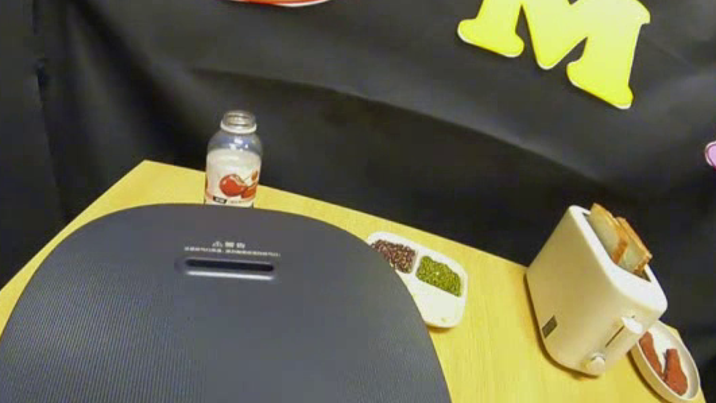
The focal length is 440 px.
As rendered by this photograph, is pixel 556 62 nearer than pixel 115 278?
No

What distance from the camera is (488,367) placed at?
0.45 meters

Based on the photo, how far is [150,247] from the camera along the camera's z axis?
0.20 meters

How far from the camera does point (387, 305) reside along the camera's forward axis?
0.683 ft

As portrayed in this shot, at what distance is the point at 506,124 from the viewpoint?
71.7cm

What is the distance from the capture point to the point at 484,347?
48.4 cm

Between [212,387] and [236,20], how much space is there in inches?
25.96

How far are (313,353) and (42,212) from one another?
79.3 centimetres

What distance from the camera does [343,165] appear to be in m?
0.74

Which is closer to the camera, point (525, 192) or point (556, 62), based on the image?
point (556, 62)

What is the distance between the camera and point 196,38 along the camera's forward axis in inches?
25.16

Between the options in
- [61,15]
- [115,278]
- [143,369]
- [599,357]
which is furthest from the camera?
[61,15]

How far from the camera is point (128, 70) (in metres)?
0.66

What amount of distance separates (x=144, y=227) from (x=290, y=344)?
10.6 centimetres

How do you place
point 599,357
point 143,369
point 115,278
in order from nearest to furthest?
point 143,369 < point 115,278 < point 599,357

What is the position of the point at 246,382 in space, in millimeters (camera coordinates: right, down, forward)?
(-43, 81, 153)

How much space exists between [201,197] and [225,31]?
32.2 cm

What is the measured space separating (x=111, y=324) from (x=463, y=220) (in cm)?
70.6

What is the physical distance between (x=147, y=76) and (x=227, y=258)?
61.0cm

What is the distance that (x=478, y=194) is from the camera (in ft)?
2.52

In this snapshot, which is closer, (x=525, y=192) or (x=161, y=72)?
(x=161, y=72)

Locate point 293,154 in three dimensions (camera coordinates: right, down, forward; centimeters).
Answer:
(-10.6, -9.4, 73.4)

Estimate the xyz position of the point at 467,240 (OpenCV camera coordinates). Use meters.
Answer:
(0.210, 0.075, 0.809)
